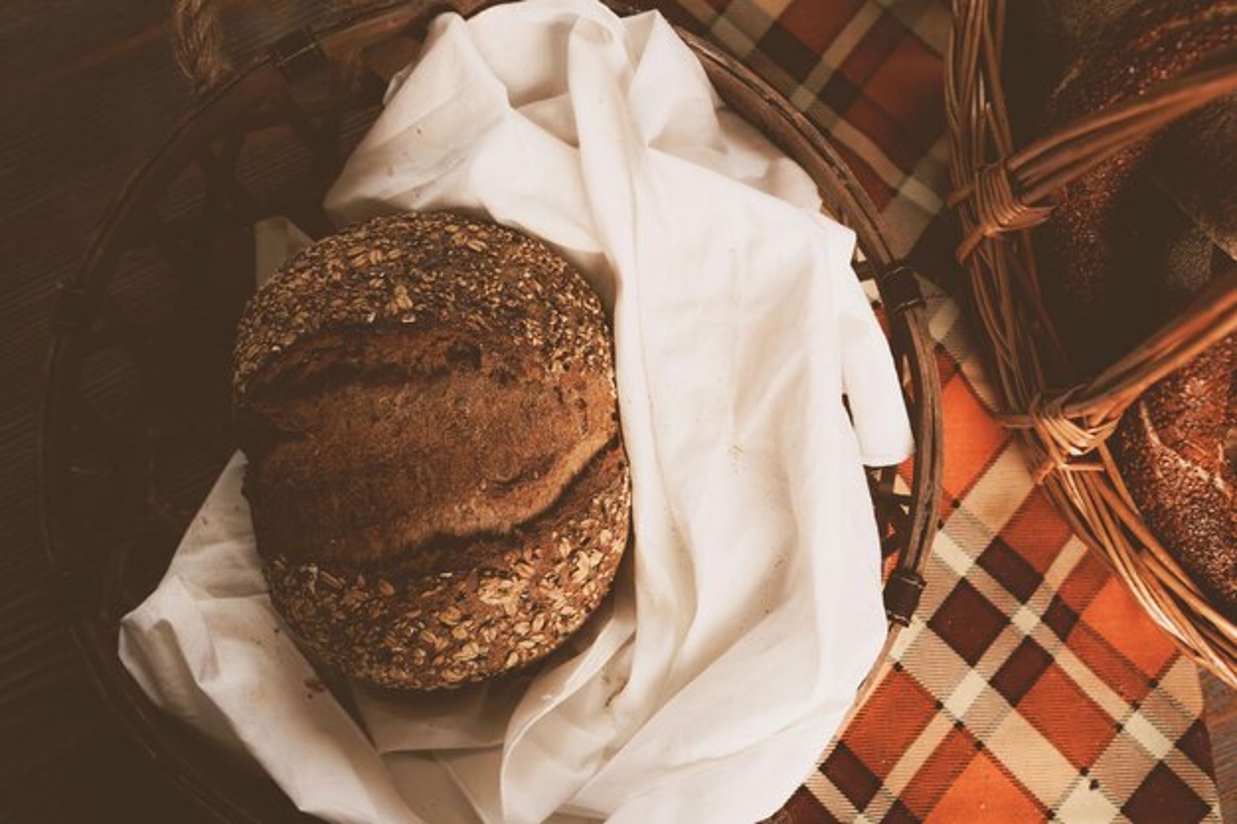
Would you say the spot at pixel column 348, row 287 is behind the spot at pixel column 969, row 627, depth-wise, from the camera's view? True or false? false
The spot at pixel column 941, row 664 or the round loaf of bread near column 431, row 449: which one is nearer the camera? the round loaf of bread near column 431, row 449
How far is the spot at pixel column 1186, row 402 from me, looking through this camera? 66.1 centimeters
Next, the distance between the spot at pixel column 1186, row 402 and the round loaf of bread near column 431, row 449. 34.3 centimeters
